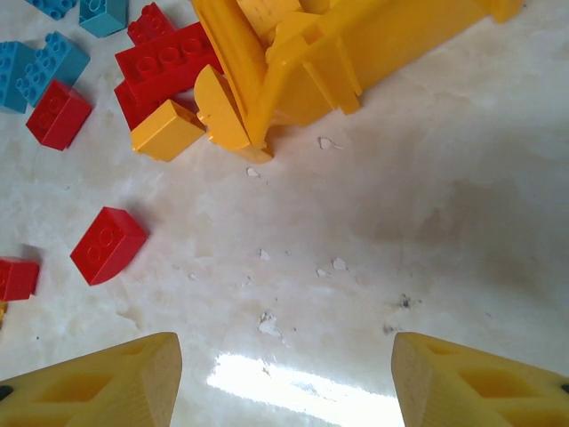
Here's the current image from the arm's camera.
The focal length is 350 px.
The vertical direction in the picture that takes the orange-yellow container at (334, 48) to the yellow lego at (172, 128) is down.
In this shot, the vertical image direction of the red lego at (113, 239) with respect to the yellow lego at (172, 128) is down.
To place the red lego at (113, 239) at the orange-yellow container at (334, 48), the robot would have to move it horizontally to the right in the image.
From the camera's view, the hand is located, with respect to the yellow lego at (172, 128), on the right.
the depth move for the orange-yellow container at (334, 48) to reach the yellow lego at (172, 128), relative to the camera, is farther
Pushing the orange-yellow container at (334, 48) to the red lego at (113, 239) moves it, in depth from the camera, farther
